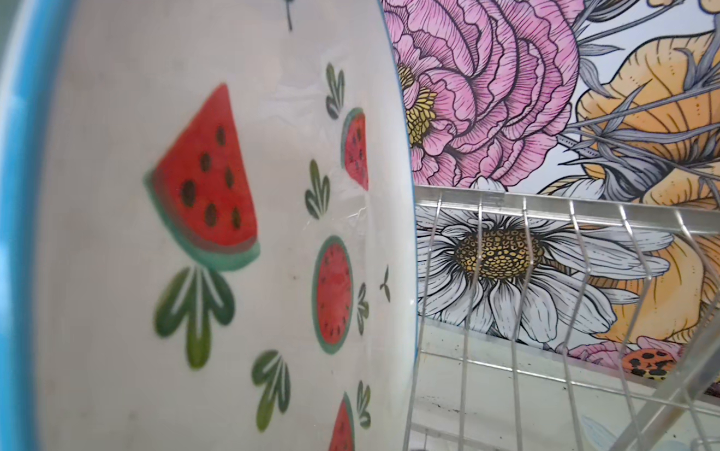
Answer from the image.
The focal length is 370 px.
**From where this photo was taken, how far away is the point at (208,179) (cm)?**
7.3

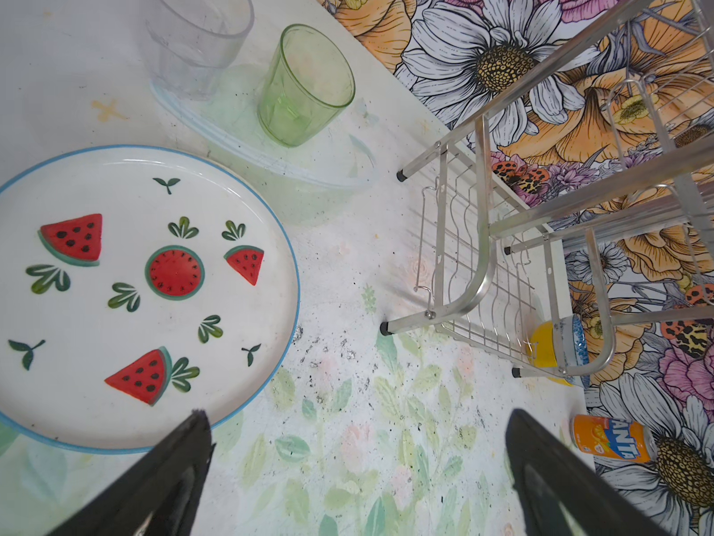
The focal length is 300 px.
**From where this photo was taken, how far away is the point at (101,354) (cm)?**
20.1

